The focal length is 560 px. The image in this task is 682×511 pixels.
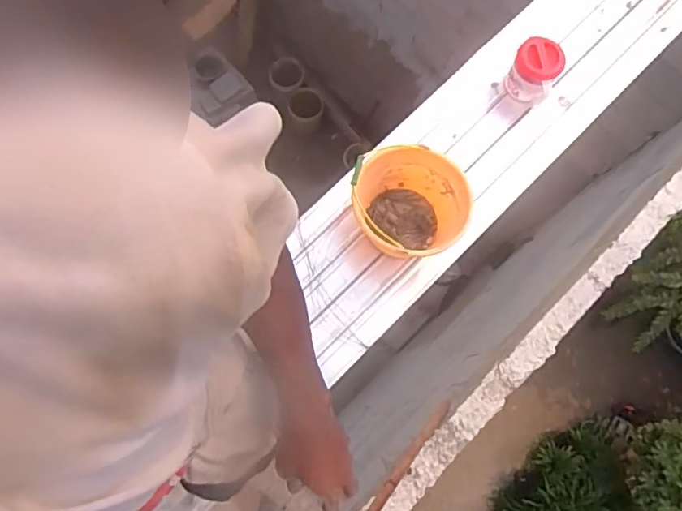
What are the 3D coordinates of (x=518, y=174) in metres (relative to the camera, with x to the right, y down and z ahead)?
(0.520, -0.237, 1.630)

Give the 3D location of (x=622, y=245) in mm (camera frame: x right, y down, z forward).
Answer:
(788, -28, 1558)

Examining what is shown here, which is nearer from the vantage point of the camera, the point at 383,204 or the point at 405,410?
the point at 383,204

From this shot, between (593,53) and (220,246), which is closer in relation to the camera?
(220,246)

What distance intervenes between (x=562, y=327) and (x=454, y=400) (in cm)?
35.7

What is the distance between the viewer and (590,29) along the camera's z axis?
5.541ft

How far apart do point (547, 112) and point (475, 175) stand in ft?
0.938

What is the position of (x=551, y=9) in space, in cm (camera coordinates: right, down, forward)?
(64.2, -75.0, 169.4)

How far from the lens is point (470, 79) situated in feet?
5.315

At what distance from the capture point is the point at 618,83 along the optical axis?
1.663m

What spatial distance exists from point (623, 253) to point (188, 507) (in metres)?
1.317

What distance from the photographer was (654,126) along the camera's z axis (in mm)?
2550

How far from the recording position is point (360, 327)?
147.0 cm

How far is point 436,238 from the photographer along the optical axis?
150.0cm

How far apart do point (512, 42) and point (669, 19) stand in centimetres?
51.4

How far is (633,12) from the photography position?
1.707 m

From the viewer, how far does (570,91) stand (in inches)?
64.38

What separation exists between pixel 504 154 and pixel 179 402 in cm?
135.4

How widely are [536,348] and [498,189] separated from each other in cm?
46.6

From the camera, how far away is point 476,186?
63.58 inches

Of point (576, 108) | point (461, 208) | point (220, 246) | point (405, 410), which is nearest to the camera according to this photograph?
point (220, 246)

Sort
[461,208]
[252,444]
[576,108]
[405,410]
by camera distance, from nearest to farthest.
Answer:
[252,444] < [461,208] < [576,108] < [405,410]

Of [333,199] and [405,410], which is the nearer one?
[333,199]
